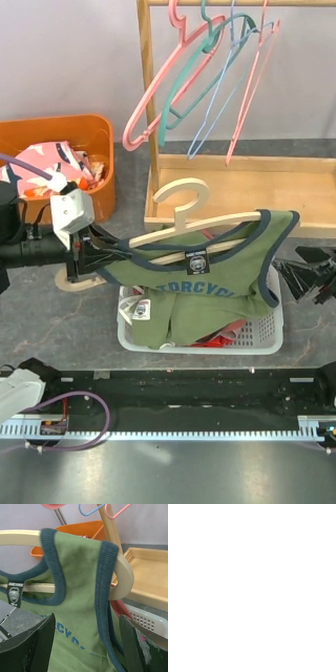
Q1. Euclidean distance, fingertips → the strap at pixel column 103, row 581? Use inches. Format: JSON
A1. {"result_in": 1.5}

